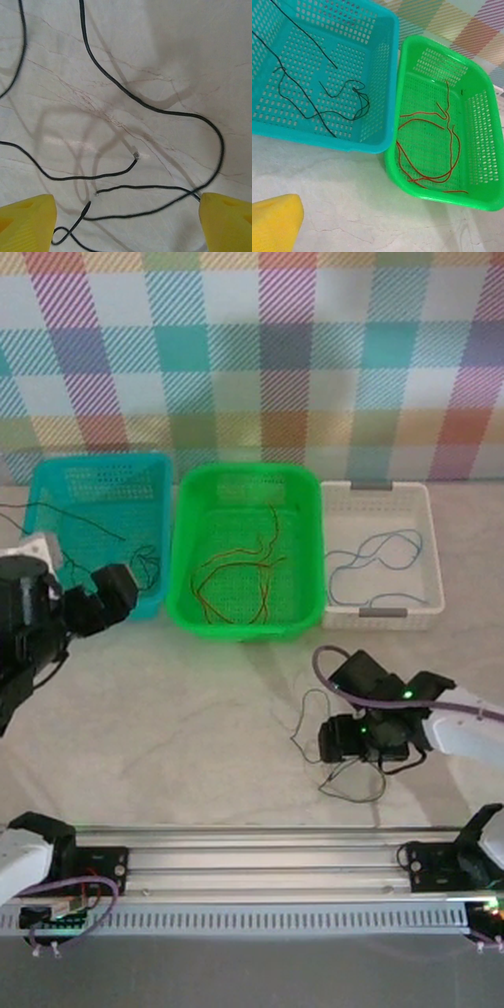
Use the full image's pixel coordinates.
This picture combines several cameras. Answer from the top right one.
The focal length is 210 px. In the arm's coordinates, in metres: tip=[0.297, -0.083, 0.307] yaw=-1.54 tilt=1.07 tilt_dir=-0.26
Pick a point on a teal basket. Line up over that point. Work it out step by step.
Teal basket: at (317, 137)
Going straight down, the gripper lands at: (318, 236)
Error right in the picture ≈ -0.037 m
Error up in the picture ≈ 0.110 m
Picture right, in the arm's axes = (cos(yaw), sin(yaw)) = (cos(-1.54), sin(-1.54)) = (0.031, -1.000)
Picture up, in the arm's axes = (-sin(yaw), cos(yaw)) = (1.000, 0.031)
Move = error right · picture right + error up · picture up = -0.037 · (0.031, -1.000) + 0.110 · (1.000, 0.031) = (0.109, 0.040) m
Goal = tip + move = (0.297, -0.083) + (0.109, 0.040) = (0.406, -0.043) m
Distance to move = √(0.109² + 0.040²) = 0.116 m
Lined up before moving (within 0.02 m)? 0.116 ≥ 0.02, so no
